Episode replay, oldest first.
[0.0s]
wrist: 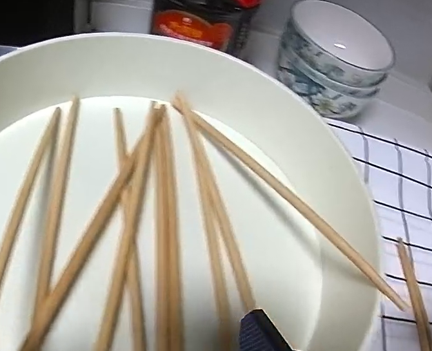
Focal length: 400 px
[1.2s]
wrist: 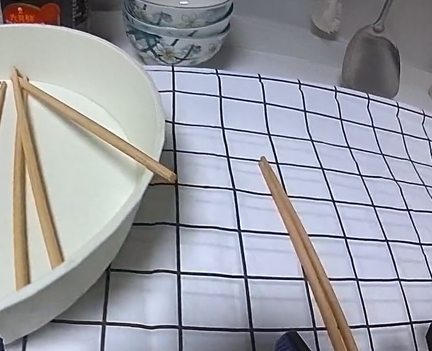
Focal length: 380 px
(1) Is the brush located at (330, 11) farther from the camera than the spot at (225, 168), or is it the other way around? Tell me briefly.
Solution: Probably the brush located at (330, 11).
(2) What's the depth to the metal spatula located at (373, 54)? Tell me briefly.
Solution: Somewhere near 43.5 cm.
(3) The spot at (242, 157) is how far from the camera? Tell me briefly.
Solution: Maybe 33.8 cm.
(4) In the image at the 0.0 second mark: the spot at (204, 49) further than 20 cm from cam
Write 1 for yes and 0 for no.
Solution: 1
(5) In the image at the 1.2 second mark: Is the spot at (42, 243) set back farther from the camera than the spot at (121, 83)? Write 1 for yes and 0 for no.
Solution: 0
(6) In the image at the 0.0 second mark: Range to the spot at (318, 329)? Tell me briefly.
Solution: The camera is 23.8 cm from the spot at (318, 329).
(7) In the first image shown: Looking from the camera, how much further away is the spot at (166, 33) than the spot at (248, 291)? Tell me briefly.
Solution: I'd say 10.3 cm.
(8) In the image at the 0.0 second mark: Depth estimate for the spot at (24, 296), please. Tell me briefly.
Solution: The camera is 19.6 cm from the spot at (24, 296).
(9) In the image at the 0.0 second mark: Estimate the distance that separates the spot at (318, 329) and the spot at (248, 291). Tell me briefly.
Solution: About 5.4 cm, straight-line.
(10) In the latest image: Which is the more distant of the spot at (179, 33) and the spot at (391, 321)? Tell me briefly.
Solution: The spot at (179, 33) sits farther back.
